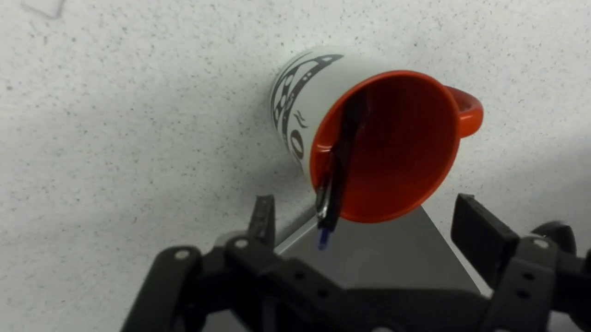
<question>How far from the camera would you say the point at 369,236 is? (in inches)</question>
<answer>11.8 inches, roughly.</answer>
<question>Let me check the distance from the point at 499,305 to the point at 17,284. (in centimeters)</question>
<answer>30.8 centimeters</answer>
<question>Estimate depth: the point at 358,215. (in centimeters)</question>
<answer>Approximately 18.0 centimeters.</answer>
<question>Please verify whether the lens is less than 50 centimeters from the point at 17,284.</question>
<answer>Yep</answer>
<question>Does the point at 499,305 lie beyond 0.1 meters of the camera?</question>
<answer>Nope</answer>
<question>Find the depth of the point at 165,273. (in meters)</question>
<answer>Somewhere near 0.100 meters.</answer>
